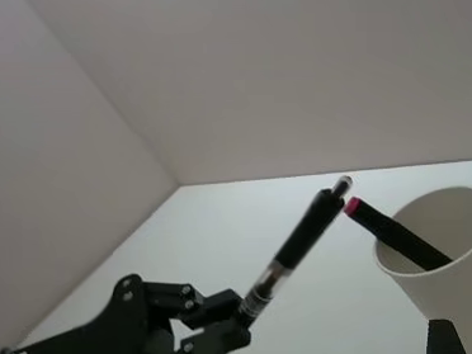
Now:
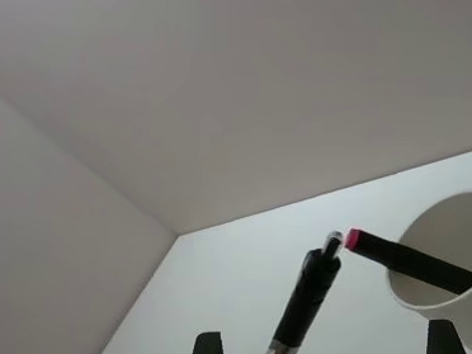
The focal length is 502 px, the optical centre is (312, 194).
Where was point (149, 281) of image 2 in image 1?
[144, 222]
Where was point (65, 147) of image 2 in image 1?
[89, 79]
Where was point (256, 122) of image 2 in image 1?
[279, 90]
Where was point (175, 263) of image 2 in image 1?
[173, 210]
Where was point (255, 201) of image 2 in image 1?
[261, 165]
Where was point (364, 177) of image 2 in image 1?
[369, 161]
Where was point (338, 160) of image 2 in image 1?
[347, 141]
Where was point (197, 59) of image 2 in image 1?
[235, 19]
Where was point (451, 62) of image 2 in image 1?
[470, 70]
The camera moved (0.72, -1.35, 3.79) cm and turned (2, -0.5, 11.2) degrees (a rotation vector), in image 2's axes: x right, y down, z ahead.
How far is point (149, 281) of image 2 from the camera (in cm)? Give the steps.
Match in image 1: (144, 222)
Lens distortion: small
Without the rotation = (144, 222) rotated by (-2, 0.5, -11.2) degrees = (159, 271)
Parallax in x = 159 − 149 = 10 px
Pixels from centre = 159 − 312 = -153 px
Depth = (focal length × move right − pixels from centre × move ahead) ÷ parallax = (502 × 0.72 − (-153) × 3.79) ÷ 10 = (361.44 − (-579.87)) ÷ 10 = 941.31 ÷ 10 = 94.1 cm
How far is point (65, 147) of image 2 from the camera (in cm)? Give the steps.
Match in image 1: (89, 79)
Lens distortion: small
Without the rotation = (89, 79) rotated by (-2, 0.5, -11.2) degrees = (79, 142)
Parallax in x = 79 − 65 = 14 px
Pixels from centre = 79 − 312 = -233 px
Depth = (focal length × move right − pixels from centre × move ahead) ÷ parallax = (502 × 0.72 − (-233) × 3.79) ÷ 14 = (361.44 − (-883.07)) ÷ 14 = 1244.51 ÷ 14 = 88.9 cm
